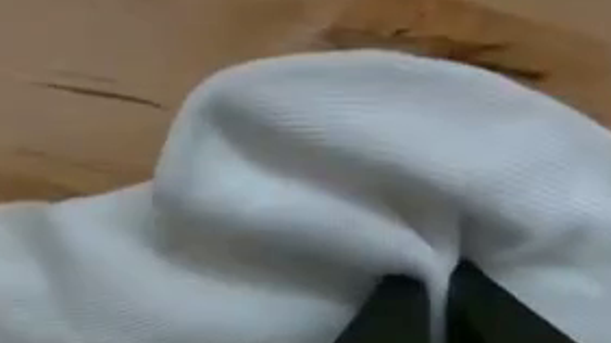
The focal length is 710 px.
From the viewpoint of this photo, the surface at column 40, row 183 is 4.1 in away.
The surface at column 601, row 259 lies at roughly 3.8 in from the camera.
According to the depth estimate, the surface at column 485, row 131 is 3.6 in from the camera.
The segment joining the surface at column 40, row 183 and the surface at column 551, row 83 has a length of 2.9 in.
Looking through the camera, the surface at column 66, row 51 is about 3.8 in away.
